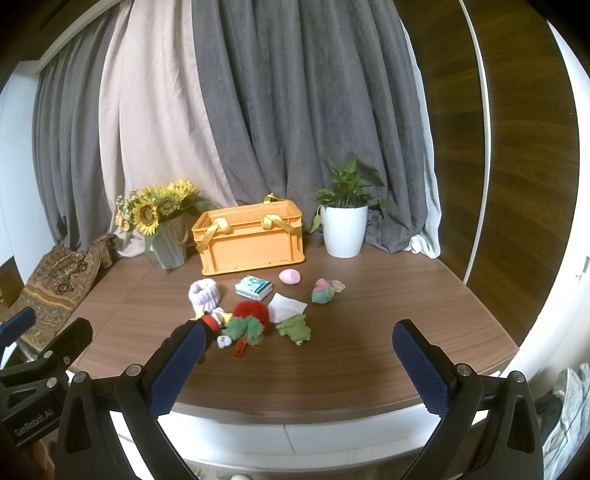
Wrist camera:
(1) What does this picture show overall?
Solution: Robot grippers face a brown wooden surface holding an orange crate, a potted plant, a vase of sunflowers and a pile of small colorful items, with curtains behind.
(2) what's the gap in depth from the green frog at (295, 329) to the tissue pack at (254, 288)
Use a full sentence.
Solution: The extra depth of the tissue pack at (254, 288) over the green frog at (295, 329) is 113 mm.
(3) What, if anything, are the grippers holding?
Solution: The grippers are not holding anything.
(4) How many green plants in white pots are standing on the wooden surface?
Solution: There is one.
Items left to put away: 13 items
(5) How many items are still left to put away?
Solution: There are 13 items left to put away.
